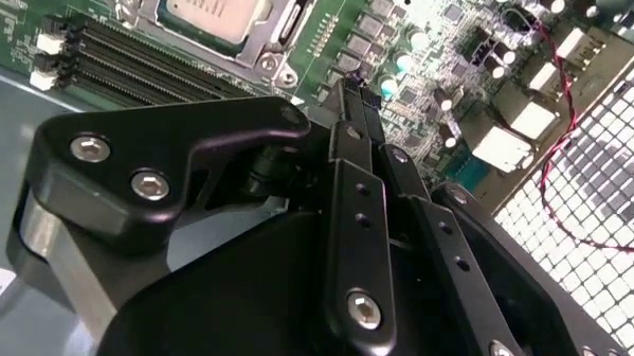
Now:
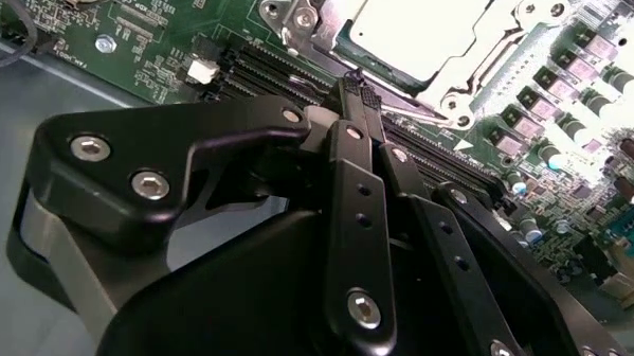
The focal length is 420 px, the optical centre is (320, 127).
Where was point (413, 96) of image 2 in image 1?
[234, 58]
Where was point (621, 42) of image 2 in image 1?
[406, 2]
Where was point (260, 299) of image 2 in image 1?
on the gripper
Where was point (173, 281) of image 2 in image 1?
on the gripper
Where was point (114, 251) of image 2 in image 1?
on the gripper
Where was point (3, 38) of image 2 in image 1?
out of view
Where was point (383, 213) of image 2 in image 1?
on the gripper
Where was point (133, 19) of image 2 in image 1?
out of view
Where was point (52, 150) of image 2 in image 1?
on the gripper
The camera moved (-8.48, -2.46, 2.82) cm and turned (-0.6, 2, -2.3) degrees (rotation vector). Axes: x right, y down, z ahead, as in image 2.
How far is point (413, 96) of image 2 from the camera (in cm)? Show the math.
Same point in image 1: (234, 58)
Lens distortion: small
With the camera's turn undone = (234, 58) rotated by (0.6, -2, 2.3) degrees = (221, 49)
Shift in x = 221 - 413 = -192 px
Pixels from centre = 221 - 320 = -99 px
Depth = (focal length * move right - pixels from centre * move ahead) / shift = (420 * (-8.48) - (-99) * 2.82) / (-192) = (-3561.6 - (-279.18)) / (-192) = -3282.42 / (-192) = 17.1 cm
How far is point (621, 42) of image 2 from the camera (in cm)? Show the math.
Same point in image 1: (406, 2)
Lens distortion: small
With the camera's turn undone = (406, 2) rotated by (0.6, -2, 2.3) degrees = (396, 1)
Shift in x = 396 - 621 = -225 px
Pixels from centre = 396 - 320 = 76 px
Depth = (focal length * move right - pixels from centre * move ahead) / shift = (420 * (-8.48) - 76 * 2.82) / (-225) = (-3561.6 - 214.32) / (-225) = -3775.92 / (-225) = 16.8 cm
